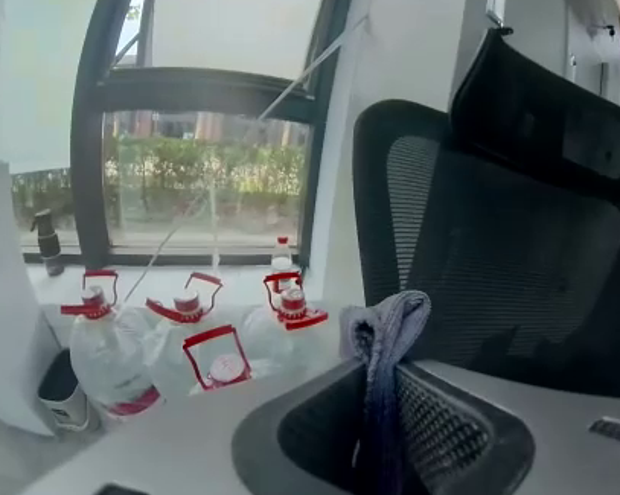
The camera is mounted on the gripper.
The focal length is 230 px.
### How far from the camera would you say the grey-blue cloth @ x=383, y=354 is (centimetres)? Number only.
9.3

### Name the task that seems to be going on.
Unclear, possibly handling the cloth

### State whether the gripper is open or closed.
No gripper can be clearly made out, so its state can't be told.

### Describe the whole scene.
A grey-blue cloth hangs over a dark mesh-sided opening in the foreground, with a black mesh office chair behind it on the right. On the left, several large clear bottles with red handles stand near a window, along with a small bin. Green bushes can be seen through the glass.

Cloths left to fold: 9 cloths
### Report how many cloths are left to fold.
There are 9 cloths left to fold.

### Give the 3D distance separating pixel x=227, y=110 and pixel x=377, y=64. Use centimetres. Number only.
59.5

